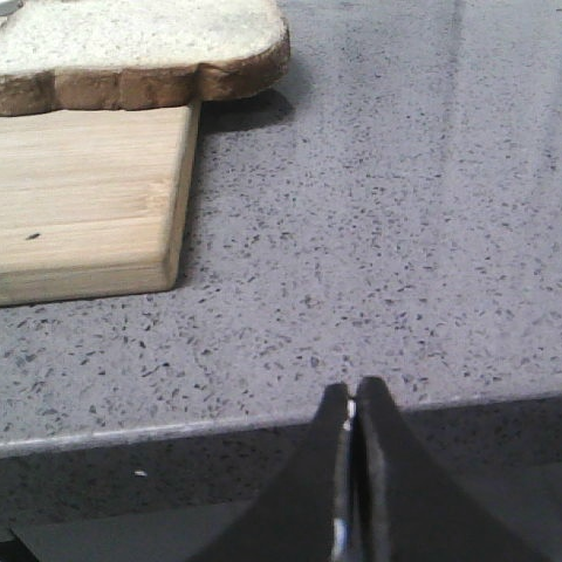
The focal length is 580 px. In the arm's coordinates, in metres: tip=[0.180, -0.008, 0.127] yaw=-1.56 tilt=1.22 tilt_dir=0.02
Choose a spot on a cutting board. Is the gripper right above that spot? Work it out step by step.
Cutting board: at (84, 190)
Where the gripper would land: (369, 493)
Error right in the image ~ -0.095 m
Error up in the image ~ 0.103 m
Image right, in the arm's axes = (cos(yaw), sin(yaw)) = (cos(-1.56), sin(-1.56)) = (0.011, -1.000)
Image up, in the arm's axes = (-sin(yaw), cos(yaw)) = (1.000, 0.011)
Move = error right * image right + error up * image up = -0.095 * (0.011, -1.000) + 0.103 * (1.000, 0.011) = (0.102, 0.096) m
New position = tip + move = (0.180, -0.008) + (0.102, 0.096) = (0.282, 0.088) m
Length of the move = sqrt(0.102**2 + 0.096**2) = 0.140 m
Lined up (within 0.02 m)? 0.140 >= 0.02, so no
